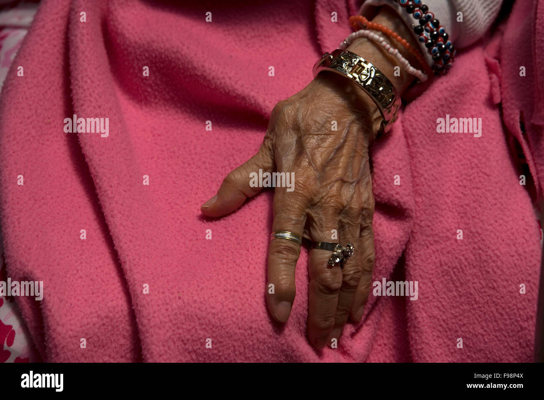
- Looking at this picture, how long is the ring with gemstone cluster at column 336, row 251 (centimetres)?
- 2.3 centimetres end to end.
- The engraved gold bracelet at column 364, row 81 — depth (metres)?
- It's roughly 0.329 metres from the lens.
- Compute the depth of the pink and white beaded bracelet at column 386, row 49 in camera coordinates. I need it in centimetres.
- 34.8 centimetres from the camera.
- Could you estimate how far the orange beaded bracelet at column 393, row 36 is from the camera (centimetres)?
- 34.8 centimetres.
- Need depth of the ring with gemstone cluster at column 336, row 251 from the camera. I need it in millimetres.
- 314 millimetres from the camera.
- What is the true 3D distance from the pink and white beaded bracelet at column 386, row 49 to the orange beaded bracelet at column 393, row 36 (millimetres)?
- I'd say 9 millimetres.
